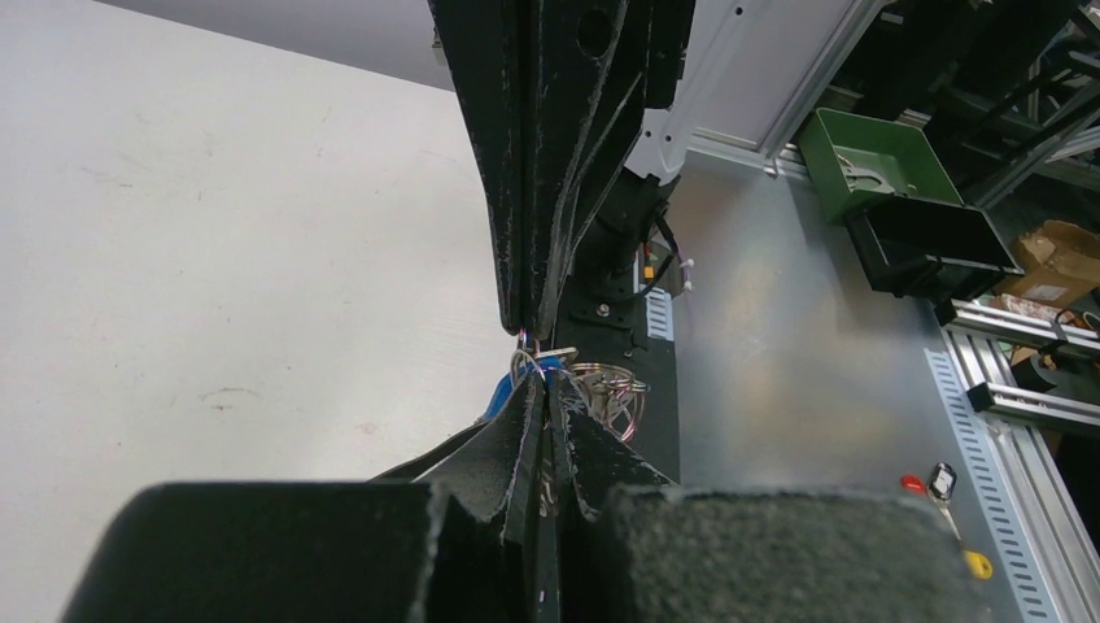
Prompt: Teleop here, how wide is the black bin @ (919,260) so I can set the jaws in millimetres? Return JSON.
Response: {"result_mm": 132}

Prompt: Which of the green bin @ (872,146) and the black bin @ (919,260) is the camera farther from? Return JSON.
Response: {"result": "green bin"}

